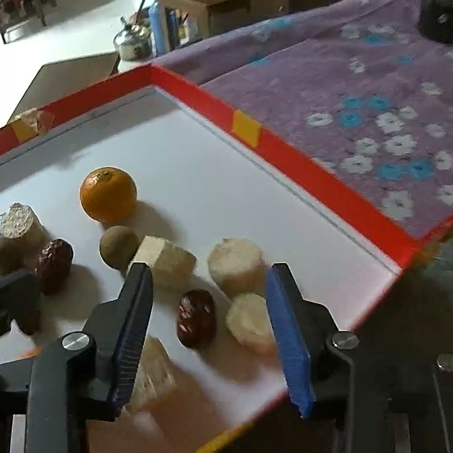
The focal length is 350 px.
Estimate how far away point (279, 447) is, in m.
0.120
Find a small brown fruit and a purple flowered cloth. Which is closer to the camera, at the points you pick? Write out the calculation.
Small brown fruit: at (119, 244), depth: about 17.0 cm
Purple flowered cloth: at (418, 122), depth: about 26.1 cm
Depths: 17.0 < 26.1
Closer: small brown fruit
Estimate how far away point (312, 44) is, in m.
0.359
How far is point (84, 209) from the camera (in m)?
0.197
